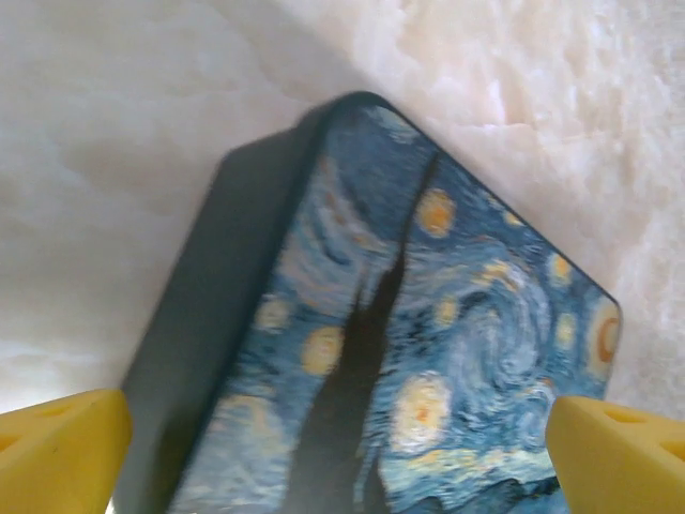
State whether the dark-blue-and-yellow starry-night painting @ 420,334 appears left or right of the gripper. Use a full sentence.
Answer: For alignment with the dark-blue-and-yellow starry-night painting @ 420,334, the direction of travel is right.
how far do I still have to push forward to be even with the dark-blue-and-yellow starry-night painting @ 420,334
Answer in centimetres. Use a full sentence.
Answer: Along where the gripper points, the separation between its tips and the dark-blue-and-yellow starry-night painting @ 420,334 is 2.3 centimetres.
